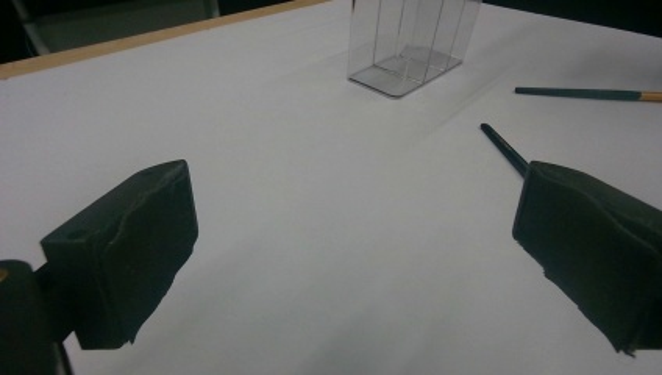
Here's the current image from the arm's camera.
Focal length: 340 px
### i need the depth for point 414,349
137 millimetres

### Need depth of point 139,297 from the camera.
66 millimetres

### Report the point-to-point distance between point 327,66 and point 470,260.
244 millimetres

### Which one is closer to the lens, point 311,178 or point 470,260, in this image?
point 470,260

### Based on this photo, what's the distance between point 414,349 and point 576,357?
66 millimetres

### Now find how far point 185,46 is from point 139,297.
370 millimetres

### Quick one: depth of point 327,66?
340 millimetres

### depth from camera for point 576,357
136 millimetres

